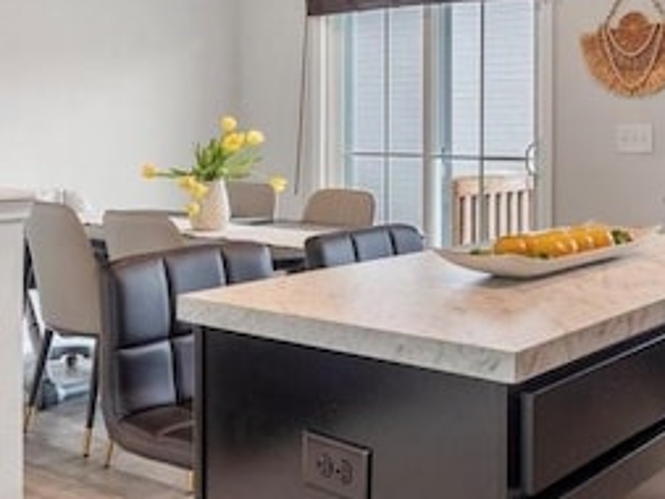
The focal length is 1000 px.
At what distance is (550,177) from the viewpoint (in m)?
4.80

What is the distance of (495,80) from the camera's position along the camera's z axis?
5057 millimetres

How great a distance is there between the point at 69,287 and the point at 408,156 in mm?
2236

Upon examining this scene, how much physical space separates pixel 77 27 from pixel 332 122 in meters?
1.49

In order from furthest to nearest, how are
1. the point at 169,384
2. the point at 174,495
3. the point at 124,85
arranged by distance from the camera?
1. the point at 124,85
2. the point at 174,495
3. the point at 169,384

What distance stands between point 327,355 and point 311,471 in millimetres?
185

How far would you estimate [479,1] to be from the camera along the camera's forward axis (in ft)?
16.5

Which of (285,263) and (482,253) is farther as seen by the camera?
(285,263)

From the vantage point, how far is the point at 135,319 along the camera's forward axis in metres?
2.54

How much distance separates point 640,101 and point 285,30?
7.73 feet

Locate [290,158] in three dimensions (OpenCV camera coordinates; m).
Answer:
(-0.24, -0.55, 6.00)

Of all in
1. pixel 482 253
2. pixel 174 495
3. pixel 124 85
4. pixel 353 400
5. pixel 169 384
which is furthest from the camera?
pixel 124 85

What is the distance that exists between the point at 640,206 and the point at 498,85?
1.02m

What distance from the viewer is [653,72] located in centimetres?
437

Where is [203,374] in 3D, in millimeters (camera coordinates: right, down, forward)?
(-214, 209, 1788)

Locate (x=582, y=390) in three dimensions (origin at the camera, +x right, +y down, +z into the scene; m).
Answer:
(0.37, 0.20, 1.45)

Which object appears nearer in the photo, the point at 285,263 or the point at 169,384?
the point at 169,384

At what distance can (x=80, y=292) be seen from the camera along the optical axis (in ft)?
12.7

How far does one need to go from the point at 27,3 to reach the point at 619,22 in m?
2.96

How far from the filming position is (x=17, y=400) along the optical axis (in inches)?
125

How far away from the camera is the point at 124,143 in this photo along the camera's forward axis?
5.68 metres

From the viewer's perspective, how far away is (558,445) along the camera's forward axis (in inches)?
55.5

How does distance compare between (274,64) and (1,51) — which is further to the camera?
(274,64)
